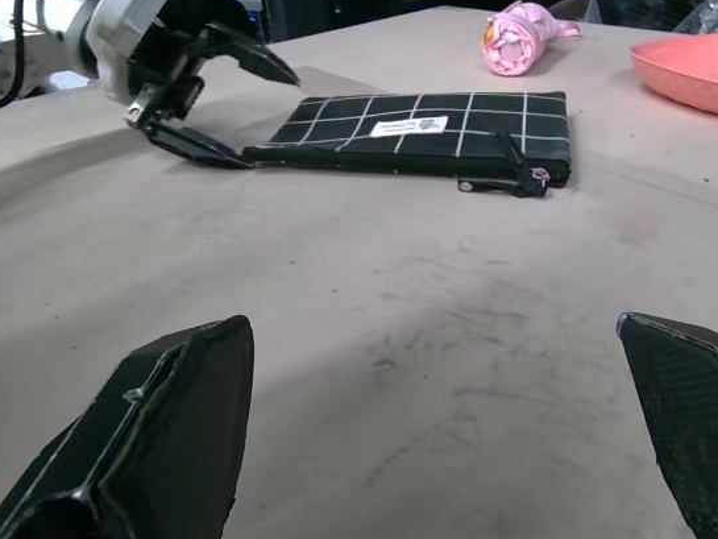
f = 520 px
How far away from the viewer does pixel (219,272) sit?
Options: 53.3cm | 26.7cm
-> 26.7cm
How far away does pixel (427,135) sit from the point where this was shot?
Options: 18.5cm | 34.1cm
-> 34.1cm
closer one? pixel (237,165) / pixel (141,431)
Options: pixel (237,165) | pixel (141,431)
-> pixel (141,431)
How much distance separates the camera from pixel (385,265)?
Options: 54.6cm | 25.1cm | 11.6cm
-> 25.1cm
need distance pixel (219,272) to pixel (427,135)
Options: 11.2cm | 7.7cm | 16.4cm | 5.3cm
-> 16.4cm
